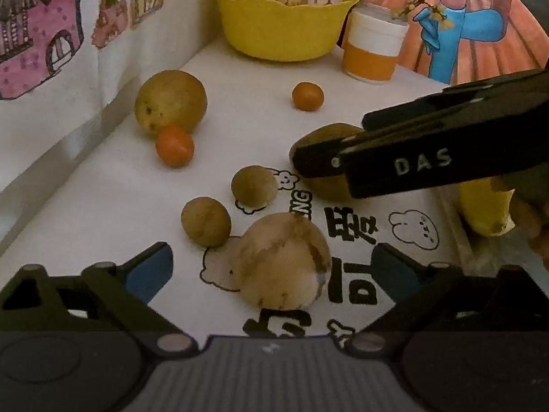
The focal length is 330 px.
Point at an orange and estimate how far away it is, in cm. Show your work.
Location: (175, 144)
Edge pixels: (162, 159), (188, 133)
Apparent size = sqrt((188 - 162)^2 + (159 - 133)^2) = 37 px
Actual size ≈ 2.6 cm
Depth = focal length * actual size / apparent size = 330 * 2.6 / 37 = 23.2 cm
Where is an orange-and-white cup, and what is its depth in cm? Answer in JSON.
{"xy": [374, 35], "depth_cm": 40.0}
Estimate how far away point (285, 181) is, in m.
0.241
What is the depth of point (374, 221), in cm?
21.9
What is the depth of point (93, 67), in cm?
19.1
